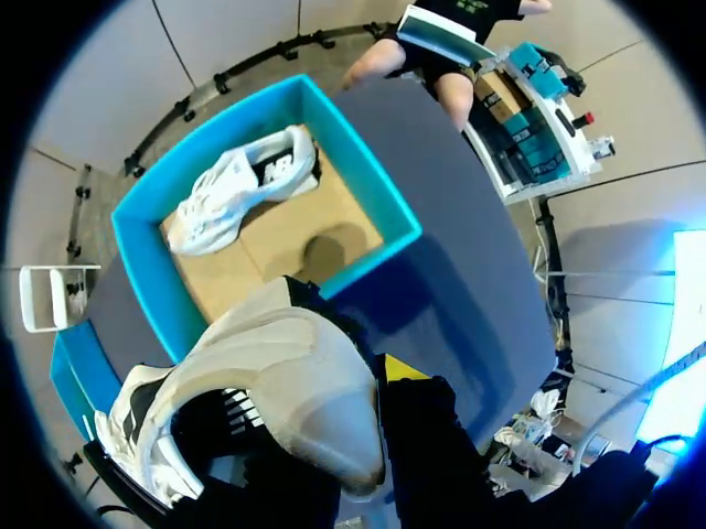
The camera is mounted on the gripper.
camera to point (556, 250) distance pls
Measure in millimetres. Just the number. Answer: 1533
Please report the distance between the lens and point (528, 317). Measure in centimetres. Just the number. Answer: 50.1
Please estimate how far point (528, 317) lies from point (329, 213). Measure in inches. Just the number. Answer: 21.8
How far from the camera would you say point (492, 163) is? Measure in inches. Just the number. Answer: 48.8
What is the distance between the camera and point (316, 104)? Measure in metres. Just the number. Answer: 0.270
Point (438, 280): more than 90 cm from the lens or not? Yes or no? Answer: no
